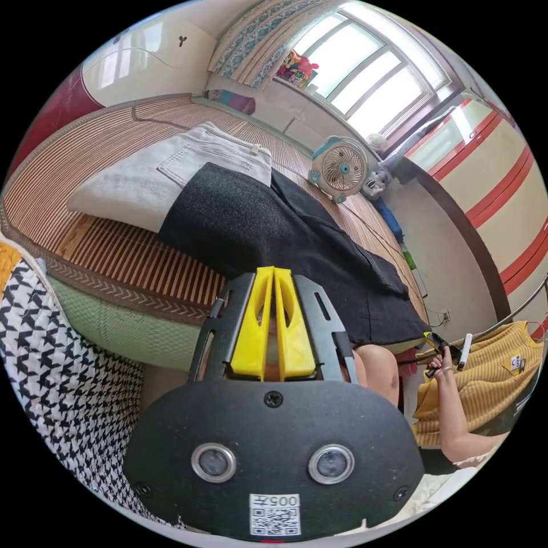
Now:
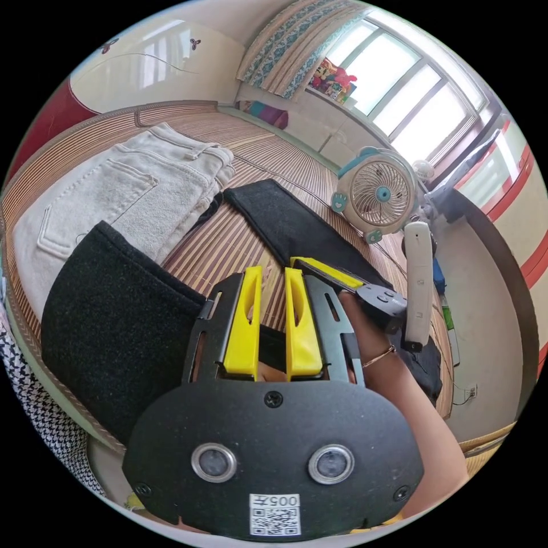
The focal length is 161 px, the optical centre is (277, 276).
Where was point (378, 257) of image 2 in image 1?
[345, 212]
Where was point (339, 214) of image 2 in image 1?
[314, 185]
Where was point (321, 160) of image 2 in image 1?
[286, 139]
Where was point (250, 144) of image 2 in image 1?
[238, 134]
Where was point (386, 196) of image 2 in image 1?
[346, 170]
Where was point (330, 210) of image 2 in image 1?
[308, 182]
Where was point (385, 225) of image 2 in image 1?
[347, 190]
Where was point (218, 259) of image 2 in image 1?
hidden
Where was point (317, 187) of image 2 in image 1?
[295, 166]
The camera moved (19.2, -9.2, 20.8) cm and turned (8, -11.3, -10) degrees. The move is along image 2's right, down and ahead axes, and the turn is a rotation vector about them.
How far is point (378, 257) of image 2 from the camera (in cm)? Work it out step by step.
Same point in image 1: (345, 212)
Lens distortion: too large to triangulate
Estimated depth ≈ 59.6 cm
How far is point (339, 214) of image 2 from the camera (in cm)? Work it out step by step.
Same point in image 1: (314, 185)
Lens distortion: too large to triangulate
Estimated depth ≈ 60.4 cm
